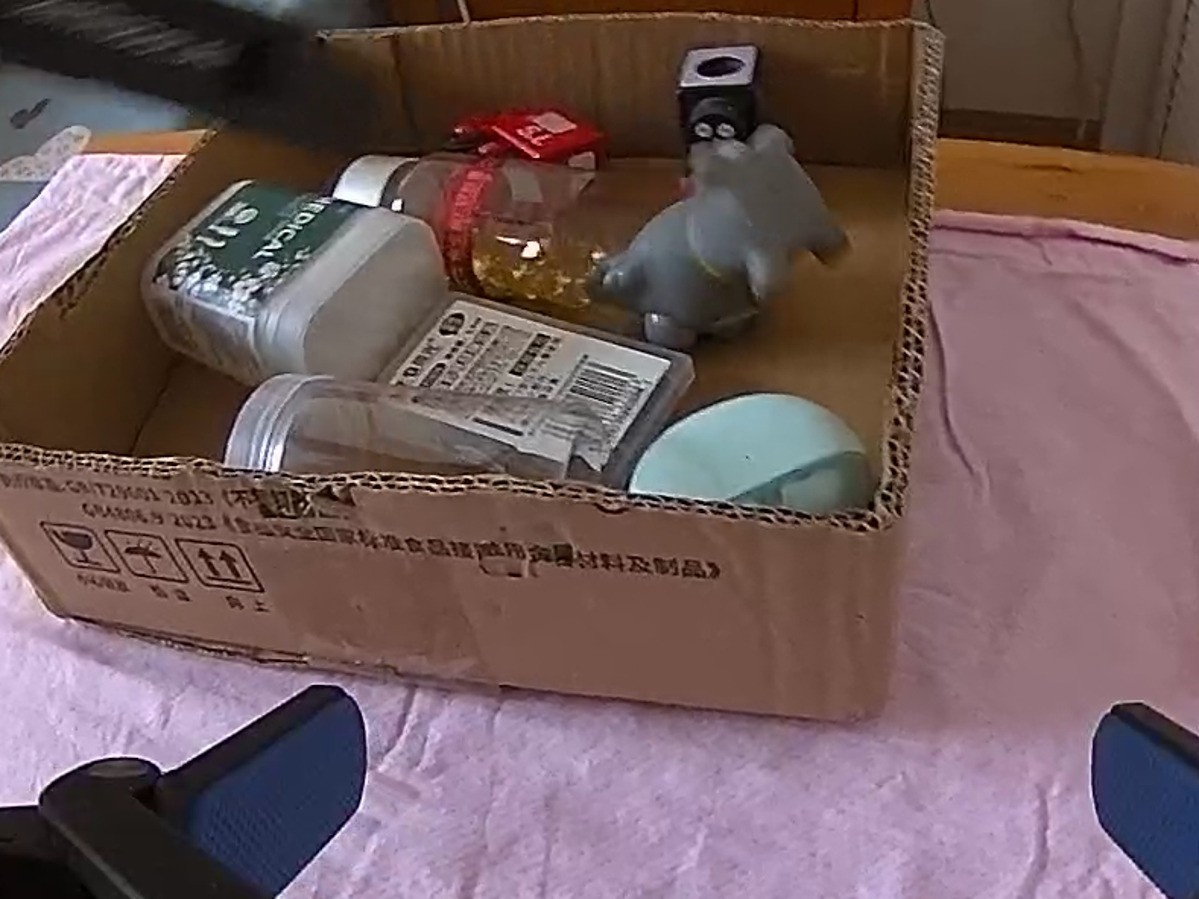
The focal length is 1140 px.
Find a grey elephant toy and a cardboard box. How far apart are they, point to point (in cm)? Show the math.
Grey elephant toy: at (714, 252), depth: about 30.7 cm
Cardboard box: at (446, 596), depth: about 24.9 cm
Gap in the image plane: about 10.5 cm
Depth gap = 30.7 - 24.9 = 5.8 cm
Total distance = sqrt(gap in the image plane^2 + depth gap^2) = sqrt(10.5^2 + 5.8^2) = 12.0 cm
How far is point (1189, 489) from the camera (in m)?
0.32
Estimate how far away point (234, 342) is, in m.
0.32
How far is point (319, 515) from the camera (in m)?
0.23
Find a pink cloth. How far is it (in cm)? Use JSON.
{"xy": [1120, 521], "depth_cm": 31.1}
